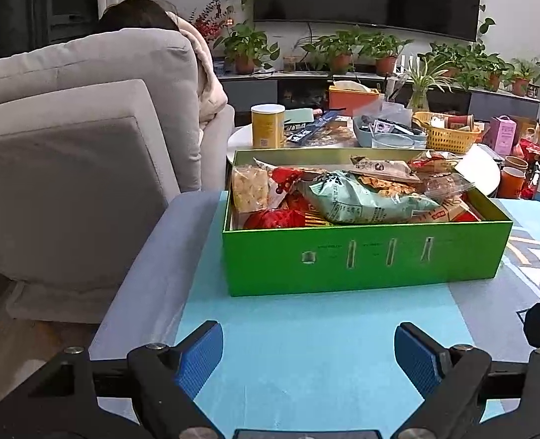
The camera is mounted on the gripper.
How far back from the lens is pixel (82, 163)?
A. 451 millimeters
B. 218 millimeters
A.
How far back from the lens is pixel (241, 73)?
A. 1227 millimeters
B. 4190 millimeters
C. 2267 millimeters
C.
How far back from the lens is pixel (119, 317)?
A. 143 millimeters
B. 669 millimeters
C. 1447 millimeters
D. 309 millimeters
D.
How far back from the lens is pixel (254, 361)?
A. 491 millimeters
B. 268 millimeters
B.
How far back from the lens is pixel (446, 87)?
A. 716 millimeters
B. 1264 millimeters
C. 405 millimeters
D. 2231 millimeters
D.
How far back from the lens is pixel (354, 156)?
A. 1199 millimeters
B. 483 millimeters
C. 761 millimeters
B.
